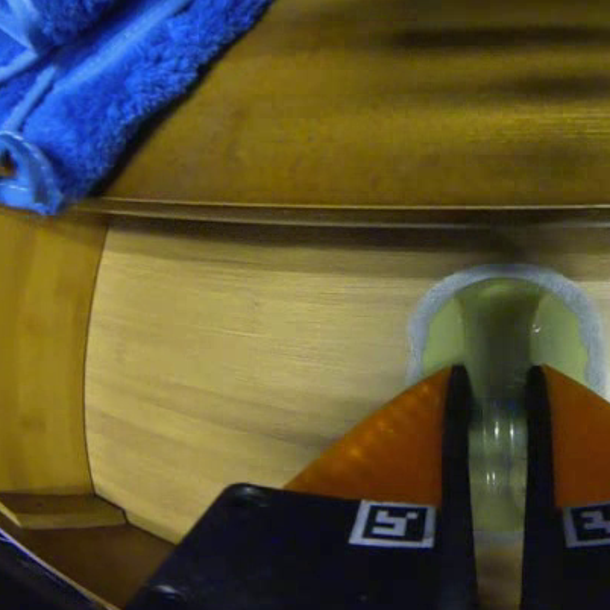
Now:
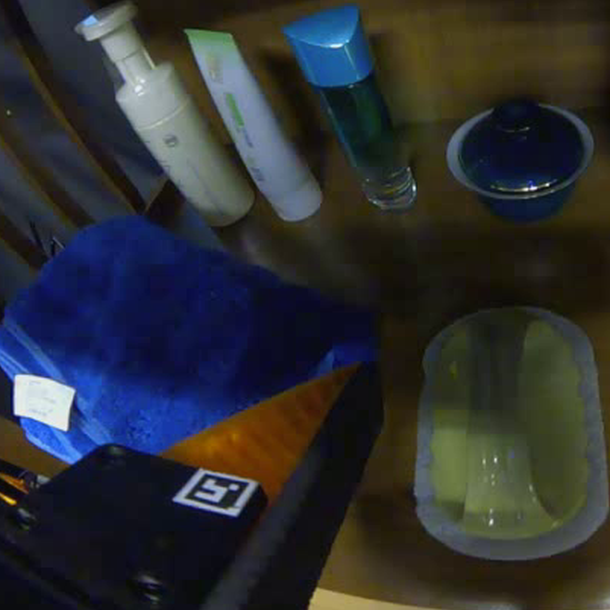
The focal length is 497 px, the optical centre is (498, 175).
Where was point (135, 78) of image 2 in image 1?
out of view
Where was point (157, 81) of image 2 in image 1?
out of view
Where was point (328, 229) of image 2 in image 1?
out of view
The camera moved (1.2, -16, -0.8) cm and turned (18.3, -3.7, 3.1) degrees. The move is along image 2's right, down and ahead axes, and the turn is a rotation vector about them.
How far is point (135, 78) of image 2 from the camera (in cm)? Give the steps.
In image 1: out of view, so can't triangulate
Depth by eye ≈ 23.4 cm
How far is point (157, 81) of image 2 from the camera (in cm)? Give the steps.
In image 1: out of view, so can't triangulate
Depth by eye ≈ 24.4 cm
